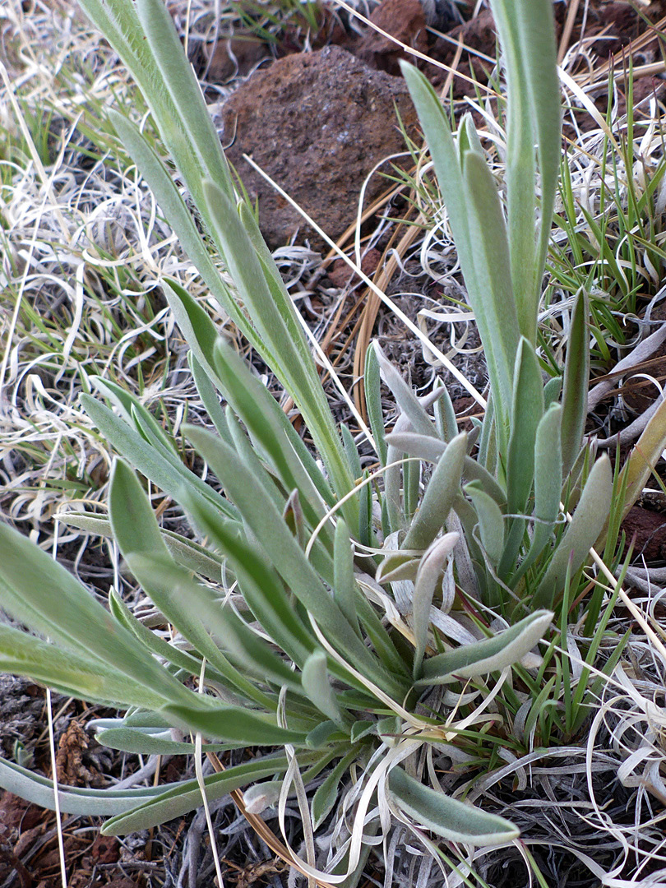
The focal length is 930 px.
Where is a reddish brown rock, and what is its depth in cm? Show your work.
Pixel: (314, 139)
Edges: (261, 229), (361, 62)
Apparent size = √((361 - 261)² + (229 - 62)²) = 195 px
Real size ≈ 9.8 cm
Distance = focal length · real size / apparent size = 930 · 9.8 / 195 = 46.7 cm
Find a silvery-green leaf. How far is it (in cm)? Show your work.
Pixel: (191, 796)
Edges: (102, 831), (285, 758)
Apparent size = √((285 - 102)² + (831 - 758)²) = 197 px
Real size ≈ 5.7 cm
Distance = focal length · real size / apparent size = 930 · 5.7 / 197 = 26.9 cm
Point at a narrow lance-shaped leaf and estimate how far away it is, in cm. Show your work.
Pixel: (492, 287)
Edges: (476, 154), (506, 452)
Apparent size = √((506 - 476)² + (452 - 154)²) = 300 px
Real size ≈ 7.9 cm
Distance = focal length · real size / apparent size = 930 · 7.9 / 300 = 24.5 cm
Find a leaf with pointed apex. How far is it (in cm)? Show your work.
Pixel: (575, 386)
Edges: (565, 478), (580, 289)
Apparent size = √((580 - 565)² + (478 - 289)²) = 190 px
Real size ≈ 5.4 cm
Distance = focal length · real size / apparent size = 930 · 5.4 / 190 = 26.4 cm
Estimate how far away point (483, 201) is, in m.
0.228
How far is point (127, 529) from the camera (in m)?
0.237
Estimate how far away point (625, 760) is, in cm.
27.0
